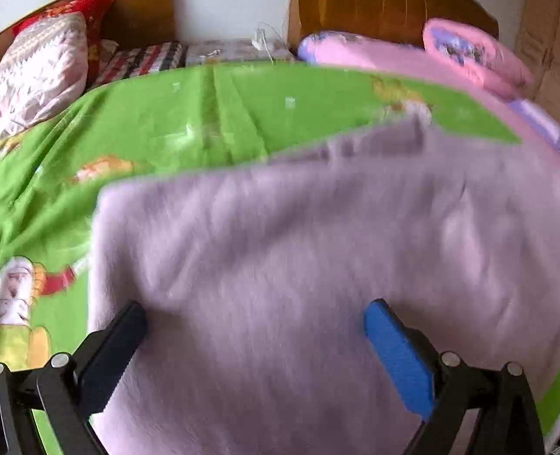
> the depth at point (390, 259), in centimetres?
Roughly 12.7 centimetres.
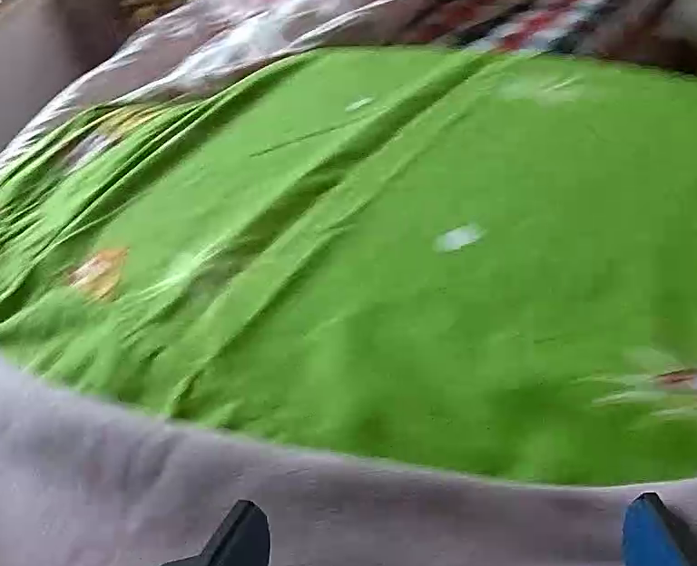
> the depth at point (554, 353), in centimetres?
Roughly 15.6 centimetres.
